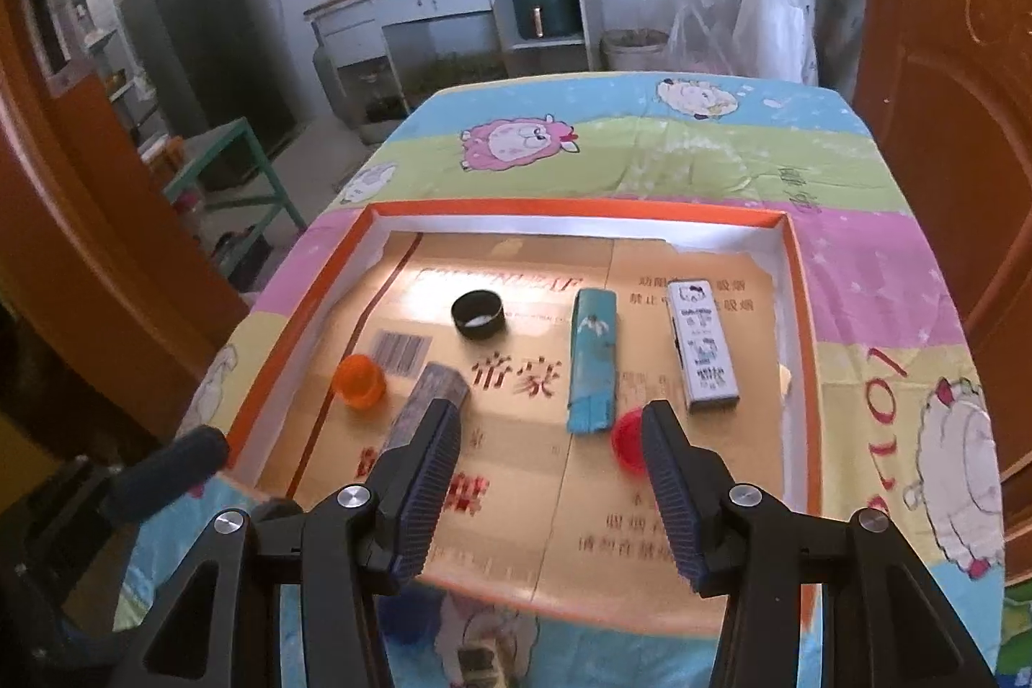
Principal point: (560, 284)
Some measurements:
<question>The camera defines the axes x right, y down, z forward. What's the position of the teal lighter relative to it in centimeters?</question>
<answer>(2.3, 0.7, 23.8)</answer>
